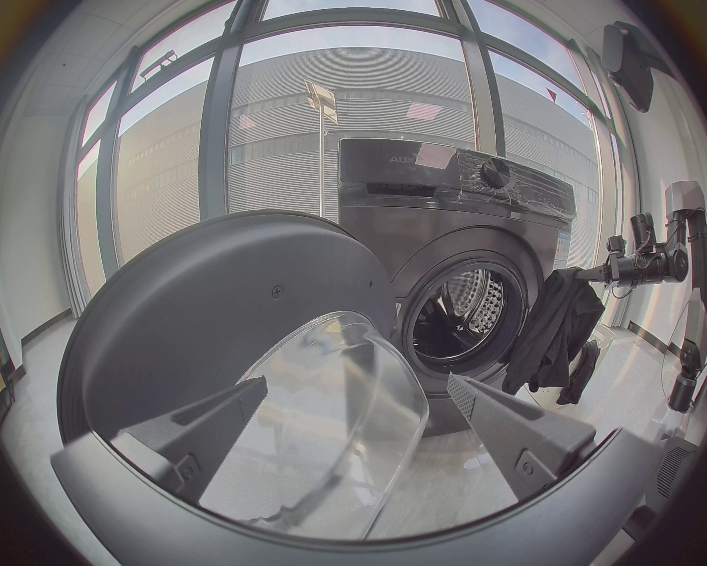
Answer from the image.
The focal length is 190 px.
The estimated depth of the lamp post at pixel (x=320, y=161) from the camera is 85.6 centimetres.
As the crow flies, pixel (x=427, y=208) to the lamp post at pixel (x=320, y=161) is 78.0 centimetres.
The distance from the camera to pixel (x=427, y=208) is 31.3 centimetres.
